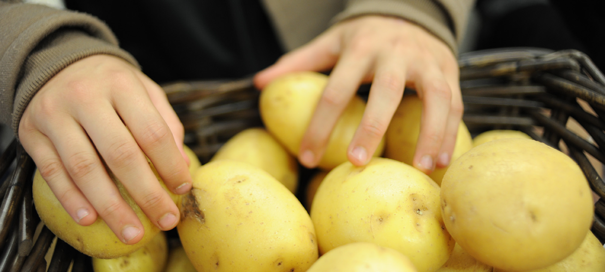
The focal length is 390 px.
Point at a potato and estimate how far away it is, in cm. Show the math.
Location: (92, 233)
Edges: (35, 207), (149, 240)
Span in the image = sqrt((149 - 35)**2 + (240 - 207)**2) = 119 px
Physical span ~ 7.8 cm
Distance = focal length * physical span / span in the image = 390 * 7.8 / 119 = 25.6 cm
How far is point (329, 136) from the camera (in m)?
0.339
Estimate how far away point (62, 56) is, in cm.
28.6
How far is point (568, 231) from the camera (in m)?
0.213
